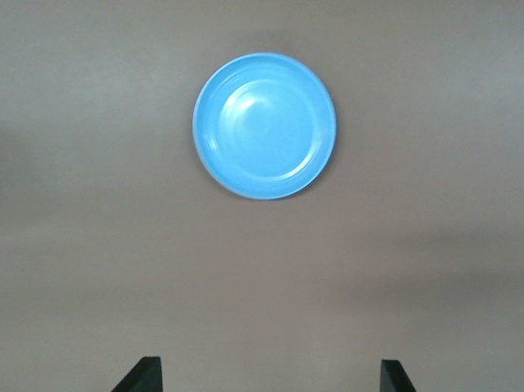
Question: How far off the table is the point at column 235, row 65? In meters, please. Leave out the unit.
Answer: 0.021

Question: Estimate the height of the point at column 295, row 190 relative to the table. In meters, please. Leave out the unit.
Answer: 0.020

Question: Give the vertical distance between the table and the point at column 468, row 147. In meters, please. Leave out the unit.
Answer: 0.000

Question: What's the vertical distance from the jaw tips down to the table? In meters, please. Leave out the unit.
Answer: 0.420

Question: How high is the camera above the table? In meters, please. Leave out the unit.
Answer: 0.567

